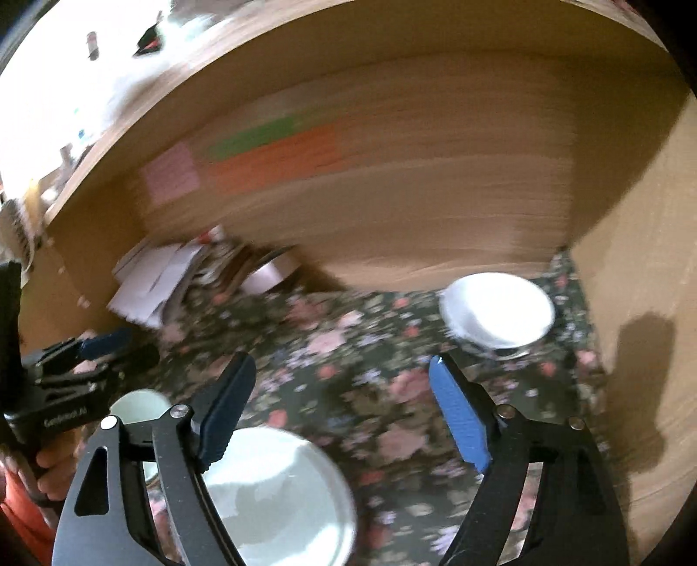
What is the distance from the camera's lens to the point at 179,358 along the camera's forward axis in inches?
15.73

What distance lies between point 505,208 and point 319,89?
0.284 metres

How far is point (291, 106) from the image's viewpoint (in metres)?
0.280

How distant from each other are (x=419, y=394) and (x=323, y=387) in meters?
0.116

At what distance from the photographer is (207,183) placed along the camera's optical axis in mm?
379

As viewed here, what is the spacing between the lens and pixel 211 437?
0.064m

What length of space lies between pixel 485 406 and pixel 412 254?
32.9 cm

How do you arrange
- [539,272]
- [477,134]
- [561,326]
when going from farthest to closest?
[539,272], [561,326], [477,134]

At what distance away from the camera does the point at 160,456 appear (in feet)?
0.156

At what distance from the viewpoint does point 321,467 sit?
0.670 feet

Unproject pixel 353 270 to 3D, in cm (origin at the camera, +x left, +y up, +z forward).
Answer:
(-2.0, 2.7, 42.6)

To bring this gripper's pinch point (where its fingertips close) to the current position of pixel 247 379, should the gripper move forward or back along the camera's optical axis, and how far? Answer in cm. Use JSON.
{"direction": "back", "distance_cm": 3.1}

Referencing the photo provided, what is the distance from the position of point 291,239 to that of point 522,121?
37.6 centimetres

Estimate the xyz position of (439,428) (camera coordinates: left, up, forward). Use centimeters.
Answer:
(-10.1, -14.6, 23.7)

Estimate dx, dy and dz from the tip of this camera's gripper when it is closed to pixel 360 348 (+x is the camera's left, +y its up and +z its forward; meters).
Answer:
(-0.025, -0.045, 0.221)

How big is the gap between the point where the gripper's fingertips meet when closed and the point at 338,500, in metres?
0.152

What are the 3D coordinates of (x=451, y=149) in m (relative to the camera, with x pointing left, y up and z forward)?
(-0.133, 0.167, 0.275)

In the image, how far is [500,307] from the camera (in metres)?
0.327

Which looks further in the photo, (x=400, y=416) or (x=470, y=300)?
(x=470, y=300)

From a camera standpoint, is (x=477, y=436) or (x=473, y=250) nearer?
(x=477, y=436)

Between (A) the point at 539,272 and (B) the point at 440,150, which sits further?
(A) the point at 539,272

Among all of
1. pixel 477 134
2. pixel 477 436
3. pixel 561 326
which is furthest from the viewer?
pixel 561 326

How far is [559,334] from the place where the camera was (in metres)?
0.272

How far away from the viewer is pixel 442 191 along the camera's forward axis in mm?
314

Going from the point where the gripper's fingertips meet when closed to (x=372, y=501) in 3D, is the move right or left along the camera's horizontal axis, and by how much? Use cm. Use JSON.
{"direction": "right", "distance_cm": 2.7}

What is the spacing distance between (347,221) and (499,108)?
0.261 m

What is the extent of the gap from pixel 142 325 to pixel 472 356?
524 millimetres
